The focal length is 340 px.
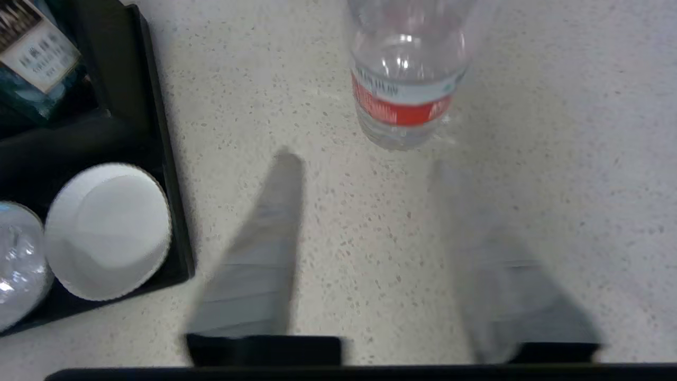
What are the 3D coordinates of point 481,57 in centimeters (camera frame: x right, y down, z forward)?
(11.5, -10.8, 27.3)

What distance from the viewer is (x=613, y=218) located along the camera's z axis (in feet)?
0.790

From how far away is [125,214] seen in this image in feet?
0.894

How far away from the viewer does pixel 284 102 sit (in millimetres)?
283

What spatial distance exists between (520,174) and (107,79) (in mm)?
301

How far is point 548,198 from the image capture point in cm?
24.8

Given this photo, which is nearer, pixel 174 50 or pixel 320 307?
pixel 320 307

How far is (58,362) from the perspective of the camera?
0.265m

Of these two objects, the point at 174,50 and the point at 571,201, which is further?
the point at 174,50

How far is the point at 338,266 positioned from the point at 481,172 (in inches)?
5.06

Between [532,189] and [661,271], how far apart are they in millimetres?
99

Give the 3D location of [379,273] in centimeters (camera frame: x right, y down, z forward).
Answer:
(3.0, 6.0, 25.2)

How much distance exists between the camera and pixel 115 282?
0.258 m

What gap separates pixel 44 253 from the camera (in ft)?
0.868

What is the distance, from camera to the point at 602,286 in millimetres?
234

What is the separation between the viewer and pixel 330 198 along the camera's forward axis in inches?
10.44

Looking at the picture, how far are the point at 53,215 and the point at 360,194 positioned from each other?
243 millimetres

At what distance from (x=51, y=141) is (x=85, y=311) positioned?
13.5cm

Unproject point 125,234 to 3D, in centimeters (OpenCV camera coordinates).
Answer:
(-16.9, 3.4, 27.0)

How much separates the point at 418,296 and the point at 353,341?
0.186 feet

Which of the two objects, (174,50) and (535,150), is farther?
(174,50)
